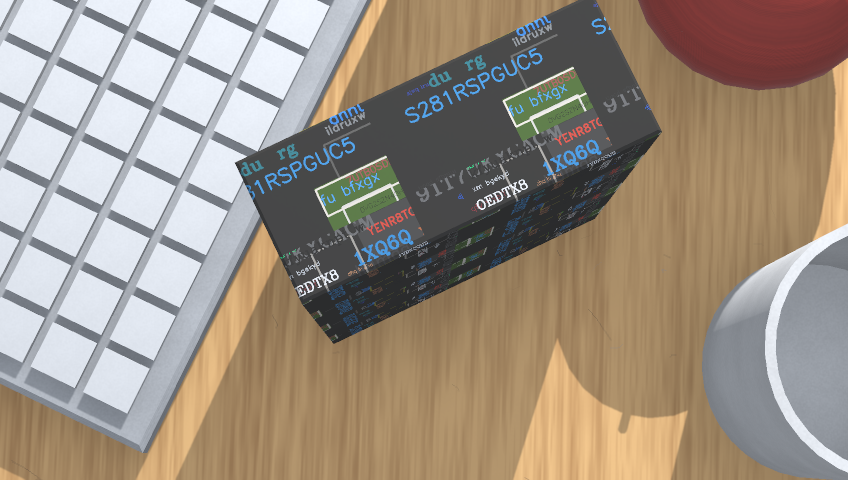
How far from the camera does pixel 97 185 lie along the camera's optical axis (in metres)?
0.60

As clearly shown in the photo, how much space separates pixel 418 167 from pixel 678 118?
19.8cm

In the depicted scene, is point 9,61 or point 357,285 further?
point 9,61

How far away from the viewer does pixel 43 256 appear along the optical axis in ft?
1.97

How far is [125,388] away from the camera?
1.951 feet

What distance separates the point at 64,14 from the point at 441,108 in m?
0.21

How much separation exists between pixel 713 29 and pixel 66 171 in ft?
0.70

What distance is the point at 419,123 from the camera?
447 millimetres

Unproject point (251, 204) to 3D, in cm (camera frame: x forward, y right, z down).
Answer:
(60.4, -5.7, -1.2)

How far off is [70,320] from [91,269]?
0.71 inches

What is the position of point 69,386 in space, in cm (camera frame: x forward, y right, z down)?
(59.8, -11.5, 4.8)

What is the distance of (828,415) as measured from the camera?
1.993 feet

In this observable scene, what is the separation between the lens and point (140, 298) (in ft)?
1.97

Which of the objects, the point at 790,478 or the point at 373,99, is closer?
the point at 373,99

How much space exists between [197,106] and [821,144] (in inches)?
8.26

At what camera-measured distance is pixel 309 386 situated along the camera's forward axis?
24.09 inches

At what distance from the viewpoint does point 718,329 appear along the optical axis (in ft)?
1.93

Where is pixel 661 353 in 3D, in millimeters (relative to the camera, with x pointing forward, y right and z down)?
(613, 79, 38)

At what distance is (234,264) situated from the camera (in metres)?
0.60

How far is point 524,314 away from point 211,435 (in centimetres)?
11.2
